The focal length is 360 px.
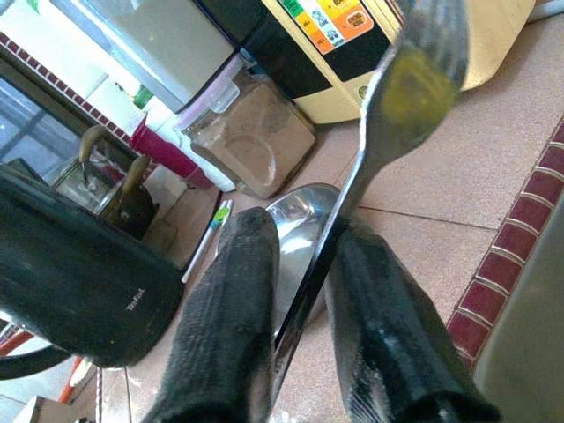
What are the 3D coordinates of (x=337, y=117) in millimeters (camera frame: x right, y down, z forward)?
(66, -103, 403)

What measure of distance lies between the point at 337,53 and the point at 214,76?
164 millimetres

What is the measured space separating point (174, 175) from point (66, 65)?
0.314 metres

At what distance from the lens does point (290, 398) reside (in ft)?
0.762

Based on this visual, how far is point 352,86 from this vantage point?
33.6 cm

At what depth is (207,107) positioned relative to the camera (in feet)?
1.304

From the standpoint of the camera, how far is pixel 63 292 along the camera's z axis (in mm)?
386

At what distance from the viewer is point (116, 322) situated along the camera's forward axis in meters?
0.409

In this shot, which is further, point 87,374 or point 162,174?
point 162,174

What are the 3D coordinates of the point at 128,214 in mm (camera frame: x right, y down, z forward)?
(-247, 12, 579)

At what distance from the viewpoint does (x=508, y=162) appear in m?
0.229

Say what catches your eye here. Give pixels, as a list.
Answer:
- fork (414,78)

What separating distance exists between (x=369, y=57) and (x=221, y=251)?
0.271 meters

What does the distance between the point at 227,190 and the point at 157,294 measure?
218mm

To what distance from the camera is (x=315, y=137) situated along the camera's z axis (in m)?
0.478

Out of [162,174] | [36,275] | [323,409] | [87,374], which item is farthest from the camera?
[162,174]

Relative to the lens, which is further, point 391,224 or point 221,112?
point 221,112

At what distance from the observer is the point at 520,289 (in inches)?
7.39
